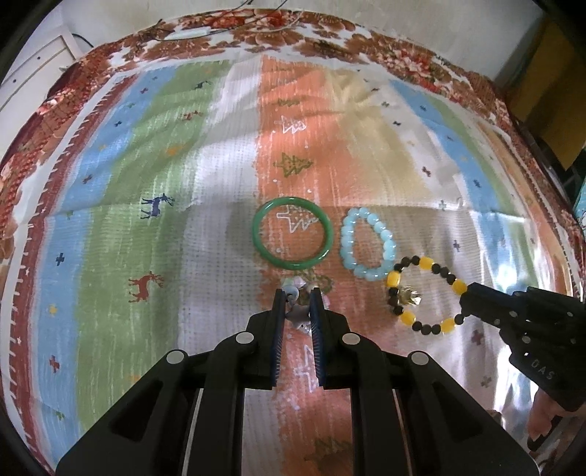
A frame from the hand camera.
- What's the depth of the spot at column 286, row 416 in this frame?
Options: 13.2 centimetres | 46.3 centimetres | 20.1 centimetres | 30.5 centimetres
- 13.2 centimetres
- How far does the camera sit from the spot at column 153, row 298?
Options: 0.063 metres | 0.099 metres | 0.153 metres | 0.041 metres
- 0.153 metres
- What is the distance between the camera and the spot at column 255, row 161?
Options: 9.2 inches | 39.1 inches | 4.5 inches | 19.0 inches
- 9.2 inches
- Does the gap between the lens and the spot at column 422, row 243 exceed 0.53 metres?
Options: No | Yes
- No
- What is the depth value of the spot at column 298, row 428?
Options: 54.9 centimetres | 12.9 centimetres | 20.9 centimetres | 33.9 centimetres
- 12.9 centimetres
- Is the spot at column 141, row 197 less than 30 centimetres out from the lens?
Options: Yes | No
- Yes
